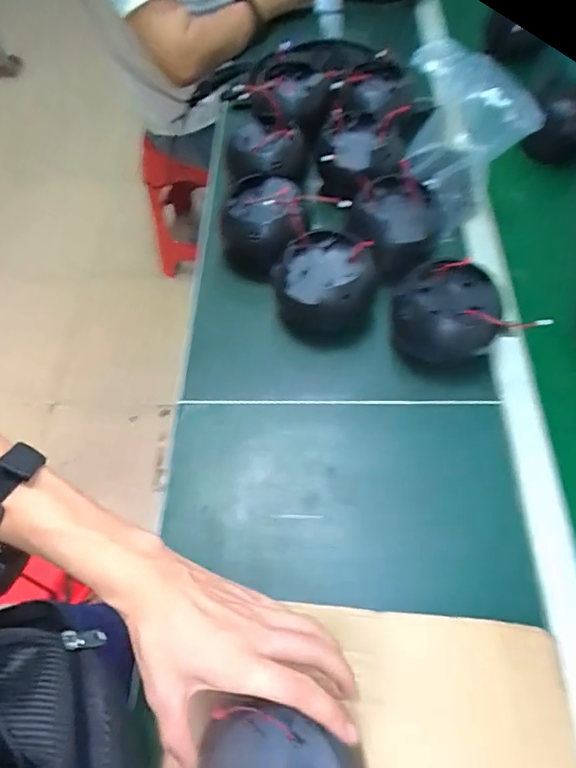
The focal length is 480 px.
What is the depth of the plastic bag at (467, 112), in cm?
65.8
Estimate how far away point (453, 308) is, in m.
0.542
